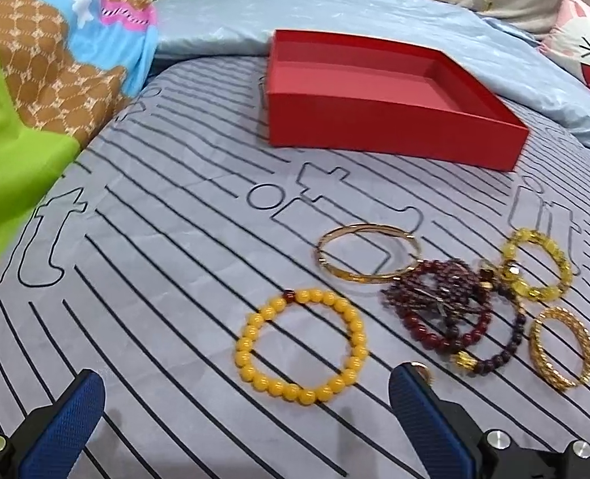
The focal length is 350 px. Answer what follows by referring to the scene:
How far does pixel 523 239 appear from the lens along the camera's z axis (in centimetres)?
23.0

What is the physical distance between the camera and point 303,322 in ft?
0.58

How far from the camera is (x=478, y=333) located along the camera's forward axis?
17.1cm

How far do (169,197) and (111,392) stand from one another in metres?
0.14

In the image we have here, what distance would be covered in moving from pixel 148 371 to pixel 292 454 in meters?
0.08

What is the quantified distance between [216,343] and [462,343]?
0.13m

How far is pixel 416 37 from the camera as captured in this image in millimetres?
519

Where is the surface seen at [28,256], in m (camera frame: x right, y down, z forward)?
(-0.179, 0.009, 0.186)

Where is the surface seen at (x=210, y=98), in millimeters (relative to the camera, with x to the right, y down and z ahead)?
(-86, -154, 348)

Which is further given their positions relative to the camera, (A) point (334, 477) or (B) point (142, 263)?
(B) point (142, 263)

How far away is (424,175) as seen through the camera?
10.69 inches

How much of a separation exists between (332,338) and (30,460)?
0.14 meters

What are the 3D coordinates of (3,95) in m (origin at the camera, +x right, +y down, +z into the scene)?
(-0.262, -0.144, 0.219)

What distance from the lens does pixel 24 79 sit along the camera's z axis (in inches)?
9.64

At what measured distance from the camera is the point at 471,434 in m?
0.07

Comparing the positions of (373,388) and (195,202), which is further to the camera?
(195,202)

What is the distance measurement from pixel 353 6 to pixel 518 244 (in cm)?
71.3

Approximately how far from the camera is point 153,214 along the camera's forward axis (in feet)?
0.72

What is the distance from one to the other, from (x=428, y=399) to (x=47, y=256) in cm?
22.8

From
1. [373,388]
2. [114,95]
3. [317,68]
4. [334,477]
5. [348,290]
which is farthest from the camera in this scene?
[317,68]

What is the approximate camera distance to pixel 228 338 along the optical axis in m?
0.17

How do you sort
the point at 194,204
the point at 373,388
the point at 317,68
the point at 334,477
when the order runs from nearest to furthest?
1. the point at 334,477
2. the point at 373,388
3. the point at 194,204
4. the point at 317,68

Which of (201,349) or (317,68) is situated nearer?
(201,349)
